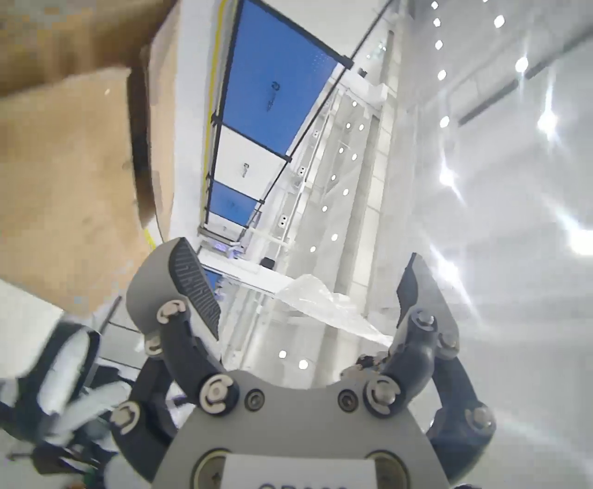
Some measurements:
Tell me the distance between the spot at (540, 192) and the spot at (544, 276). Report lengths in m. Reply in plain English. Going straight from the spot at (540, 192) to the spot at (544, 276) covers 2.22 metres.
Is the spot at (117, 153) nearer the camera than the spot at (544, 276), or is it the reverse? Reply in plain English. In the depth comparison of the spot at (117, 153) and the spot at (544, 276), the closer one is the spot at (117, 153).
How far back from the spot at (519, 118) is the spot at (392, 137) along the optical axis in m? Reply in plain English. Seen from the camera, the spot at (392, 137) lies further off than the spot at (519, 118) by about 4.12 metres.
How far back from the lens is the spot at (540, 192) in m? Reply in plain English. Seen from the camera, the spot at (540, 192) lies at a depth of 5.21 metres.
What is the distance between the camera and the spot at (243, 195) in m? Reply in plain English. From the viewpoint of this photo, the spot at (243, 195) is 4.36 metres away.
Give an estimate of the distance between the spot at (519, 118) and the spot at (243, 195). Report lengths in m. Reply in plain English. The real-world distance between the spot at (519, 118) and the spot at (243, 195) is approximately 8.17 metres.
How far into the scene is the spot at (480, 366), counting from the camera in m? Reply in plain English. The spot at (480, 366) appears at a camera distance of 5.31 metres.
